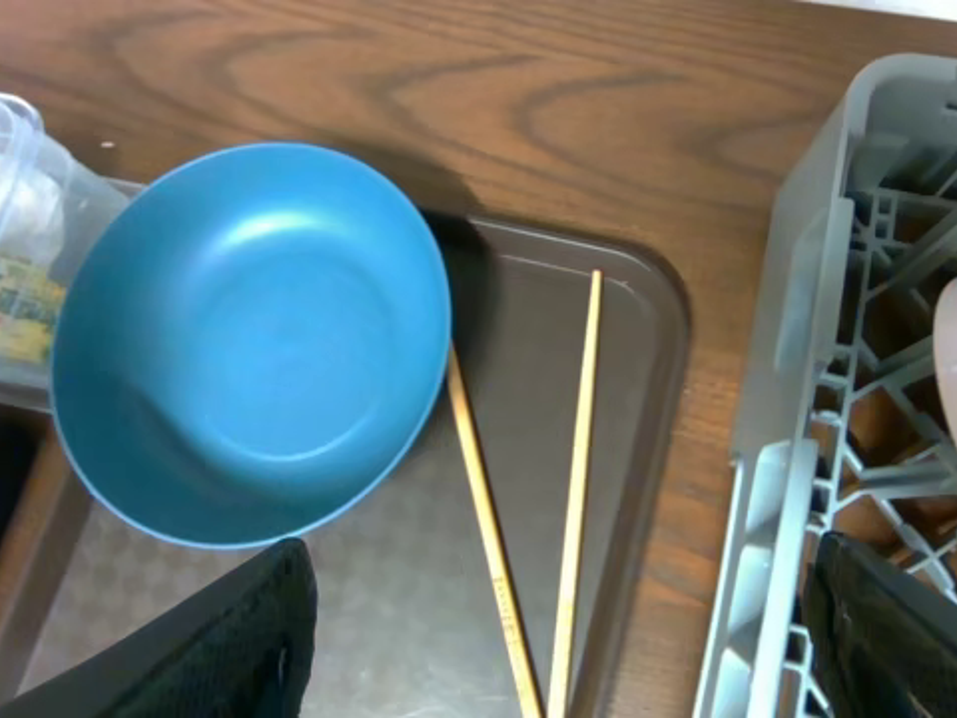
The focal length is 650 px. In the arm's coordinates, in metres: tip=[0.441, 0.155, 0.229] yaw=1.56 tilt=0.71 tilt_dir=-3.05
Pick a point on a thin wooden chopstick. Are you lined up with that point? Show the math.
Thin wooden chopstick: pixel (571, 555)
Where the gripper would land, going straight down: (596, 556)
Gap right in the picture ~ -0.012 m
Gap up in the picture ~ 0.001 m
Picture right, in the arm's axes = (cos(yaw), sin(yaw)) = (cos(1.56), sin(1.56)) = (0.011, 1.000)
Picture up, in the arm's axes = (-sin(yaw), cos(yaw)) = (-1.000, 0.011)
Move = gap right * picture right + gap up * picture up = -0.012 * (0.011, 1.000) + 0.001 * (-1.000, 0.011) = (-0.001, -0.012) m
Target = tip + move = (0.441, 0.155) + (-0.001, -0.012) = (0.440, 0.143) m
Distance to move = sqrt((-0.001)**2 + (-0.012)**2) = 0.012 m
Lined up (within 0.02 m)? 0.012 < 0.02, so yes
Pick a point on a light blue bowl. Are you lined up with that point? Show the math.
Light blue bowl: pixel (252, 348)
Where the gripper would land, going straight down: (596, 556)
Gap right in the picture ~ -0.188 m
Gap up in the picture ~ 0.109 m
Picture right, in the arm's axes = (cos(yaw), sin(yaw)) = (cos(1.56), sin(1.56)) = (0.011, 1.000)
Picture up, in the arm's axes = (-sin(yaw), cos(yaw)) = (-1.000, 0.011)
Move = gap right * picture right + gap up * picture up = -0.188 * (0.011, 1.000) + 0.109 * (-1.000, 0.011) = (-0.111, -0.187) m
Target = tip + move = (0.441, 0.155) + (-0.111, -0.187) = (0.330, -0.032) m
Distance to move = sqrt((-0.111)**2 + (-0.187)**2) = 0.217 m
Lined up (within 0.02 m)? 0.217 >= 0.02, so no
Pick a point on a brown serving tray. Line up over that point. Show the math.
Brown serving tray: pixel (411, 657)
Where the gripper would land, going straight down: (596, 556)
Gap right in the picture ~ -0.090 m
Gap up in the picture ~ -0.048 m
Picture right, in the arm's axes = (cos(yaw), sin(yaw)) = (cos(1.56), sin(1.56)) = (0.011, 1.000)
Picture up, in the arm's axes = (-sin(yaw), cos(yaw)) = (-1.000, 0.011)
Move = gap right * picture right + gap up * picture up = -0.090 * (0.011, 1.000) + (-0.048) * (-1.000, 0.011) = (0.047, -0.091) m
Target = tip + move = (0.441, 0.155) + (0.047, -0.091) = (0.488, 0.064) m
Distance to move = sqrt(0.047**2 + (-0.091)**2) = 0.102 m
Already lined up (within 0.02 m)? 0.102 >= 0.02, so no
